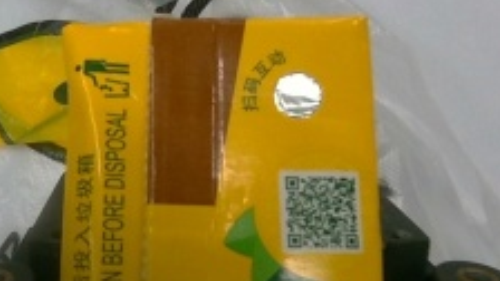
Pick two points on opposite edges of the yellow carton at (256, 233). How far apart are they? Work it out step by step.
Real size ≈ 4.7 cm
Endpoints: (63, 233), (380, 233)
Size in pixels = 380 − 63 = 317 px
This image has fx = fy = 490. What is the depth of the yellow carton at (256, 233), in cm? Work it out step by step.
Distance = focal length × real size / size in pixels = 490 × 4.7 / 317 = 7.3 cm
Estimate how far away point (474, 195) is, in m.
0.169
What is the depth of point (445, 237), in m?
0.166
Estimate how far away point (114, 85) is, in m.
0.076
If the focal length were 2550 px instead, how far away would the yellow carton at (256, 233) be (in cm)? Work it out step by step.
Distance = focal length × real size / size in pixels = 2550 × 4.7 / 317 = 37.8 cm
